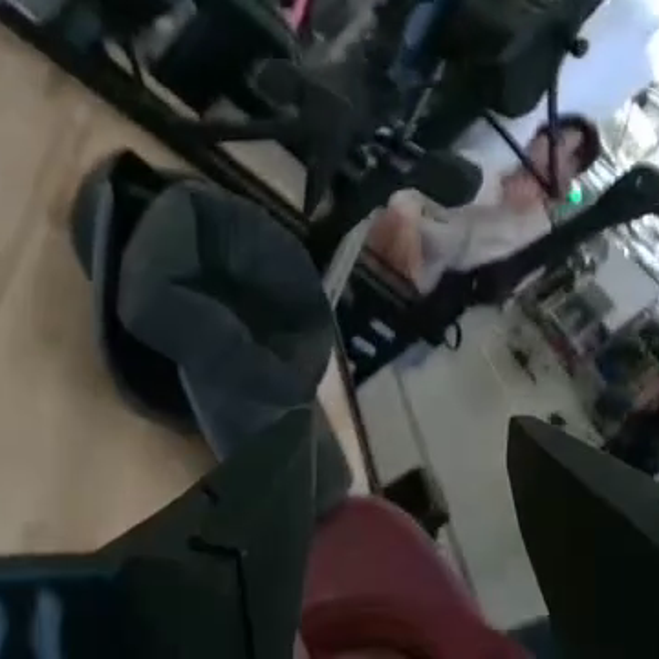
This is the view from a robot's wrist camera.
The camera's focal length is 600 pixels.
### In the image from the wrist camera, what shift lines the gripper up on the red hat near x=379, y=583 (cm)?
0.2 to the left and 20.1 down

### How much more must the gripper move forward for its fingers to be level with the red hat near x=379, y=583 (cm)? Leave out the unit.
18.1

